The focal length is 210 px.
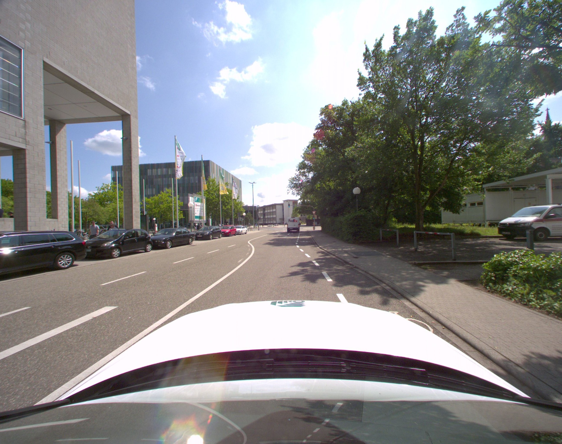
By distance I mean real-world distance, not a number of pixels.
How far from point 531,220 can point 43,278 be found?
21556 mm

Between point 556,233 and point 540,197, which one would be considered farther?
point 540,197

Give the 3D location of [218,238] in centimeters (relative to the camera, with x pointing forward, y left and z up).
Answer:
(2460, 774, -206)

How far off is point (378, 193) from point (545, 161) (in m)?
41.5

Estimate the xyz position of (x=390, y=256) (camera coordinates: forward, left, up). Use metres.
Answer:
(8.54, -4.30, -1.43)

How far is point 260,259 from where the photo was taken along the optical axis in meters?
8.99

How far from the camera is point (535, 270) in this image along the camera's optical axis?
3.80 metres

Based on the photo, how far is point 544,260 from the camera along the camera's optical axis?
12.4 ft

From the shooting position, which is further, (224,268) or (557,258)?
(224,268)

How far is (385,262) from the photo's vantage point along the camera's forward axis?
7381 millimetres

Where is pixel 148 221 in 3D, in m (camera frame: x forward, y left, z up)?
(20.18, 13.10, -0.07)

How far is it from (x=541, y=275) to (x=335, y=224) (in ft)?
52.4

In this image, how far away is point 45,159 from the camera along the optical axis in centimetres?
945

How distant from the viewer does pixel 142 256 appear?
11.2 metres

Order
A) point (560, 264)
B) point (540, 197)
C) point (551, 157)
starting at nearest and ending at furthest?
point (560, 264)
point (540, 197)
point (551, 157)

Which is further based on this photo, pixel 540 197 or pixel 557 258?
pixel 540 197

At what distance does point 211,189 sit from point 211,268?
1734 inches

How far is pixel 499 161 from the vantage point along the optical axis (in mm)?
11243

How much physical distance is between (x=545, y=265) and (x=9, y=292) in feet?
37.4

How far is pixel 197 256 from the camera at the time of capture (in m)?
10.3

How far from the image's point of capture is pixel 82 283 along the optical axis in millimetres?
5812

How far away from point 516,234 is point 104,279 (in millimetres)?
19088

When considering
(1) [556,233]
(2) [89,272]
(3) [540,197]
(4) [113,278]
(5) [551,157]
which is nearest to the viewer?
(4) [113,278]
